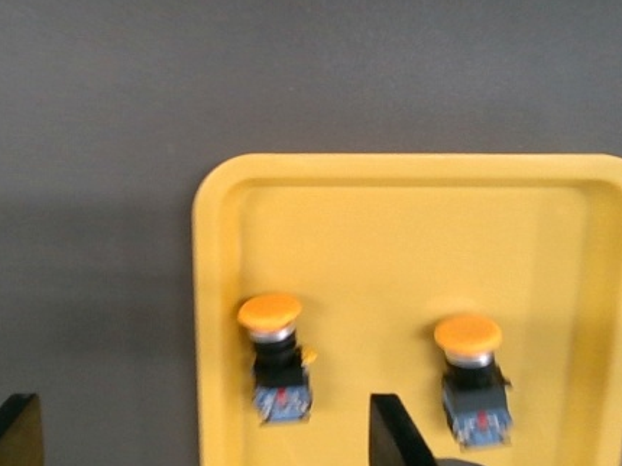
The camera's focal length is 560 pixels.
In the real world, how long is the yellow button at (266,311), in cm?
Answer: Approximately 3.9 centimeters.
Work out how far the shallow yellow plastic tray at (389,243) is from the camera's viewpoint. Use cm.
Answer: Approximately 35.8 centimeters.
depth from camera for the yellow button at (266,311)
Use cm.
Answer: Approximately 34.8 centimeters.
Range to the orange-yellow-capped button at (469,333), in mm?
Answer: Approximately 343 millimeters.
